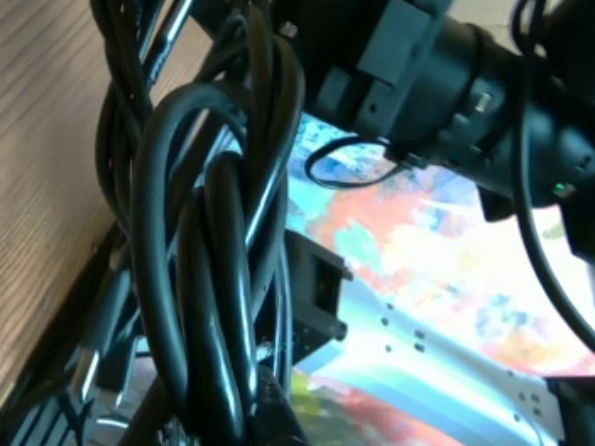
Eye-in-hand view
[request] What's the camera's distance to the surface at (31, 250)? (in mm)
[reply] 311 millimetres
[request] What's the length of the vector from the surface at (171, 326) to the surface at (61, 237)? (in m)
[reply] 0.301 metres
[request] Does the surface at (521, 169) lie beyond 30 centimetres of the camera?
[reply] Nope
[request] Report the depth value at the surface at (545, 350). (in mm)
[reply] 1210 millimetres
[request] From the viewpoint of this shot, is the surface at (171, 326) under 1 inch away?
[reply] Nope
